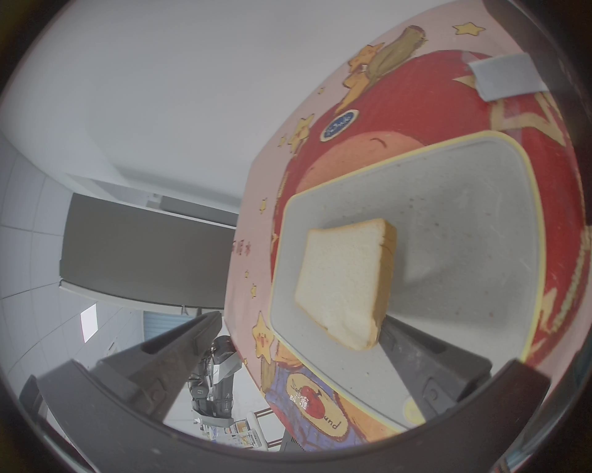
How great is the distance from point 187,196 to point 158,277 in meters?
0.636

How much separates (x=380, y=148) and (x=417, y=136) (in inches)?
1.39

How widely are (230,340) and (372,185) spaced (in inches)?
19.43

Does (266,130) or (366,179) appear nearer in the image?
(366,179)

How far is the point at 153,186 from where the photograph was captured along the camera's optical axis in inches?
33.91

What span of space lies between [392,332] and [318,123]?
0.906 feet

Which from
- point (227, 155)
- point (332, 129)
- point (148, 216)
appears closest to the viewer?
point (332, 129)

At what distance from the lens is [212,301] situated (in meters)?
0.788

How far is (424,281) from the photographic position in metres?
0.078

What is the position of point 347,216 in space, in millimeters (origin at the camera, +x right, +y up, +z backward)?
(47, 17, -140)

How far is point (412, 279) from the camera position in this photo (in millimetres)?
84

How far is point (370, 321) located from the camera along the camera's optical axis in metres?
0.074

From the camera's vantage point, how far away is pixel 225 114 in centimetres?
34.5

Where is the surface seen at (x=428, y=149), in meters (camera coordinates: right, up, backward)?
(0.094, 0.061, -0.084)

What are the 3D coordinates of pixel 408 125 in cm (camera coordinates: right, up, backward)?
(9.5, 9.3, -10.0)

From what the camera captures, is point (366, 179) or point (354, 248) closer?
point (354, 248)

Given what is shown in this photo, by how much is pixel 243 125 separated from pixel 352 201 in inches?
16.86

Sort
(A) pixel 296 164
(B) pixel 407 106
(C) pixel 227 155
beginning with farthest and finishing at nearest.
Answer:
(C) pixel 227 155 → (A) pixel 296 164 → (B) pixel 407 106

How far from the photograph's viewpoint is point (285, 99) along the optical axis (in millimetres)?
297

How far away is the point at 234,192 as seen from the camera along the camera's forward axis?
0.892m

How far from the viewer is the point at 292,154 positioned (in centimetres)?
27.5

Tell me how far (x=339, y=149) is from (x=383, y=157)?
6.7 centimetres

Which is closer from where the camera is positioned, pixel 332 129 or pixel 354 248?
pixel 354 248
